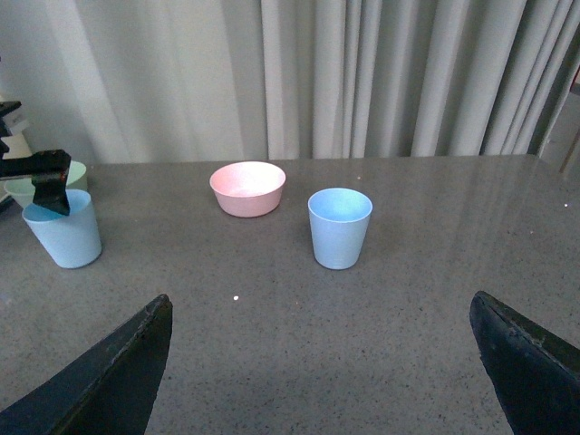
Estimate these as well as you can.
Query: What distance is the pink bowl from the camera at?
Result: 629 millimetres
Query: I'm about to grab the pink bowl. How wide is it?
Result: 112 millimetres
